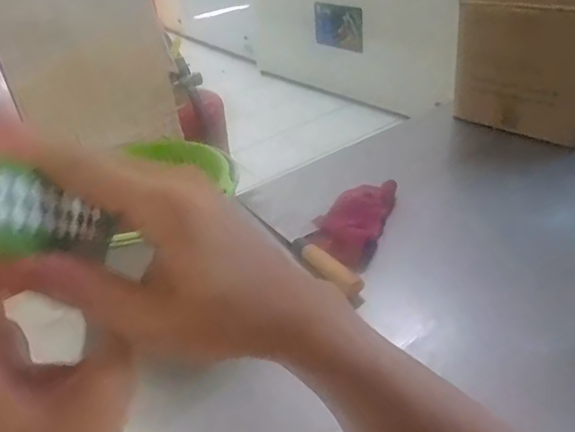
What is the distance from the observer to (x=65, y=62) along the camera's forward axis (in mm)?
649

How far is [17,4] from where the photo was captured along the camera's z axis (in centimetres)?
59.3

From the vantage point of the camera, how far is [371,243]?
0.70 metres

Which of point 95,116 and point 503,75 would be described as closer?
point 95,116

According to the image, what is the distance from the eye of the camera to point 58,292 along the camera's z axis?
19.9cm

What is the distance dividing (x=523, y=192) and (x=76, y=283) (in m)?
0.73

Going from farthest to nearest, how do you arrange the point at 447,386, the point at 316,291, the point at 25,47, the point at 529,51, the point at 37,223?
the point at 529,51
the point at 25,47
the point at 447,386
the point at 316,291
the point at 37,223

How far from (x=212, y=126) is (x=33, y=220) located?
702 mm

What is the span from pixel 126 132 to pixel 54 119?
0.10 m

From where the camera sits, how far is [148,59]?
0.70 metres

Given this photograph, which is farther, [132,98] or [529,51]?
[529,51]

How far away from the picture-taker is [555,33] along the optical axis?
85.3 centimetres

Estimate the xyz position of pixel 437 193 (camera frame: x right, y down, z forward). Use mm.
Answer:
(243, -36, 840)

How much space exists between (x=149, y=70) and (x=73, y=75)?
4.00 inches

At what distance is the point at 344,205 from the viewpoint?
0.74m

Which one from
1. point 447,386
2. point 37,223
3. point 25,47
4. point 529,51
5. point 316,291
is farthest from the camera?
point 529,51

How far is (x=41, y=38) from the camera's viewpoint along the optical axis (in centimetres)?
62.1

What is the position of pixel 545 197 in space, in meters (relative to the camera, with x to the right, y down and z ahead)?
(0.385, -0.027, 0.777)

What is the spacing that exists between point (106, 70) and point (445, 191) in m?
0.54

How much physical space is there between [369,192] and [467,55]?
0.40 meters

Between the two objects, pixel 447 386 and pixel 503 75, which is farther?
pixel 503 75

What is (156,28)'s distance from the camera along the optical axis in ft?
2.27

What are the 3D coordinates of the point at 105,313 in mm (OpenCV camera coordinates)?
(-73, 39, 204)
